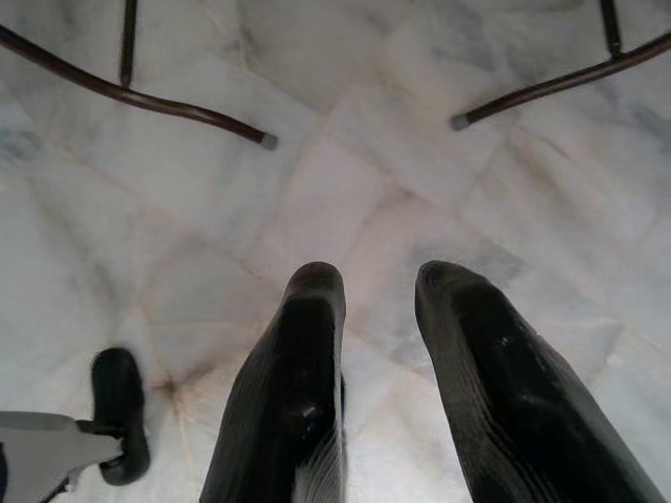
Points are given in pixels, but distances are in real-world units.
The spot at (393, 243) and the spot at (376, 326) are 0.137 meters apart.
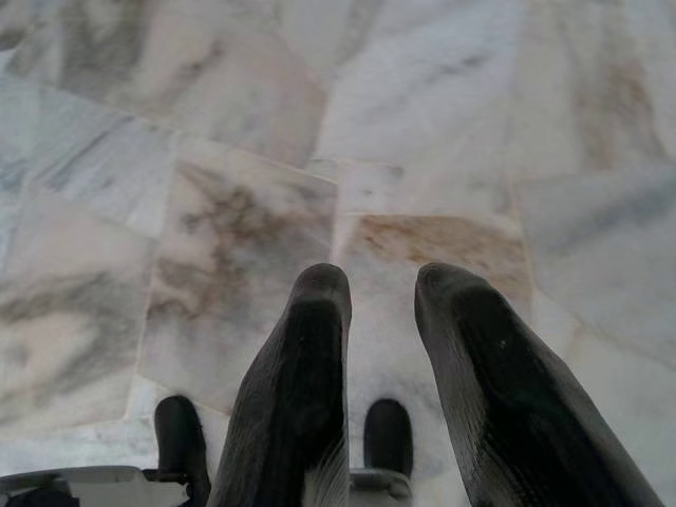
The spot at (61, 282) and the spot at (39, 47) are 0.556 meters apart.
